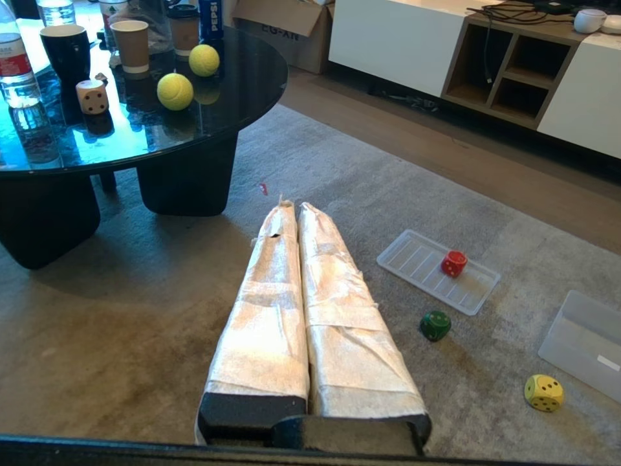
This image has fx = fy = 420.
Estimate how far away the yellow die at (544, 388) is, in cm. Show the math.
Actual span ≈ 6.8 cm
Opposite edges: (544, 375), (544, 411)
Span in the image = 411 − 375 = 36 px
Depth = focal length × actual span ÷ span in the image = 420 × 6.8 ÷ 36 = 79.3 cm
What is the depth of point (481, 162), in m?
1.523
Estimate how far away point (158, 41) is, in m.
1.011
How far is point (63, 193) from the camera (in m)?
1.000
